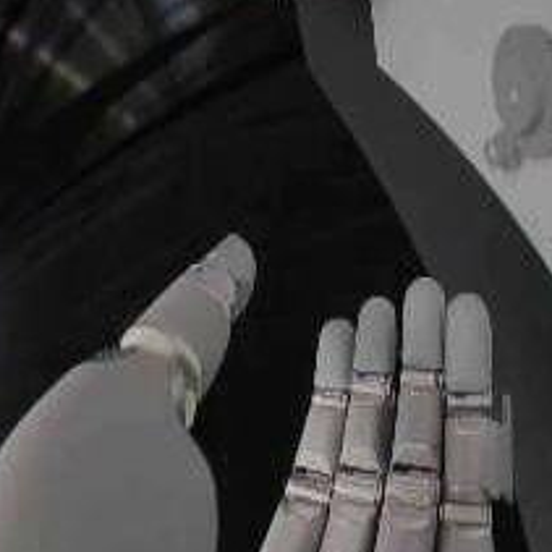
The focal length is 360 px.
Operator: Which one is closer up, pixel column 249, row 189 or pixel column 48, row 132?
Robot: pixel column 249, row 189
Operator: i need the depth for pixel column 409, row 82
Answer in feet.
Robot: 1.2 feet
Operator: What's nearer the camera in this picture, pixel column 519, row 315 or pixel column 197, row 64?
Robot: pixel column 519, row 315
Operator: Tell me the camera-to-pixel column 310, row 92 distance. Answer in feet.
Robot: 4.6 feet
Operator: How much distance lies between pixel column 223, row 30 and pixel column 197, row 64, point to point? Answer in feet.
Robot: 0.5 feet
